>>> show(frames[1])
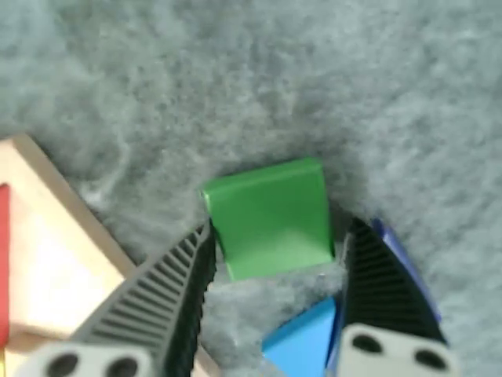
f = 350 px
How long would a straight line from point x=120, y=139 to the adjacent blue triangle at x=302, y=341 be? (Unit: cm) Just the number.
9.4
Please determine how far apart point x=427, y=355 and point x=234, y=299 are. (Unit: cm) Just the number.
7.4
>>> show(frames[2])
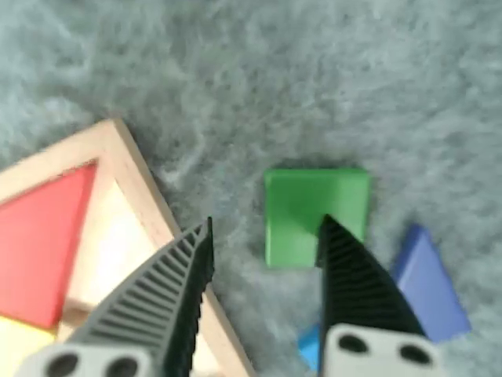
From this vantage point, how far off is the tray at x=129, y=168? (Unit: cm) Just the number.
11.9
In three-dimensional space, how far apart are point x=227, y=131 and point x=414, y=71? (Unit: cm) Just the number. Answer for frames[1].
5.5
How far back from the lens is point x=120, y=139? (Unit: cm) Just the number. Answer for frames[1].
10.6
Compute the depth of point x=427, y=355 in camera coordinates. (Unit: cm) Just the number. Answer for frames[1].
7.1
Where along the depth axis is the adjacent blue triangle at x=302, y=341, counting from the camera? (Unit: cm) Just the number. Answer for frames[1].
12.9
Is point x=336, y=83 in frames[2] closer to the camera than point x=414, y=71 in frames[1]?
no
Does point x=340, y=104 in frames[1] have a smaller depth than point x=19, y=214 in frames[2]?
yes
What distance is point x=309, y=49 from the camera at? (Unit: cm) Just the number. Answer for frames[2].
11.7
